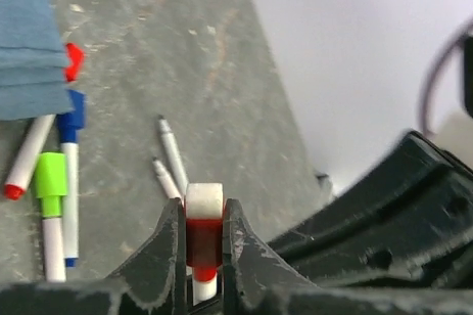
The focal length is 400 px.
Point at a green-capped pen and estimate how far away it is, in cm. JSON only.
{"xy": [50, 178], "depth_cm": 21.4}
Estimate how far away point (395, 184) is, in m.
0.159
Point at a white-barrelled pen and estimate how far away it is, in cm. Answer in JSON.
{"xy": [169, 140], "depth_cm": 32.6}
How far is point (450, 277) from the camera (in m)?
0.144
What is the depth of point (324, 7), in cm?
61.5
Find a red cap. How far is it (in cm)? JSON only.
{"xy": [76, 55], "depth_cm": 24.8}
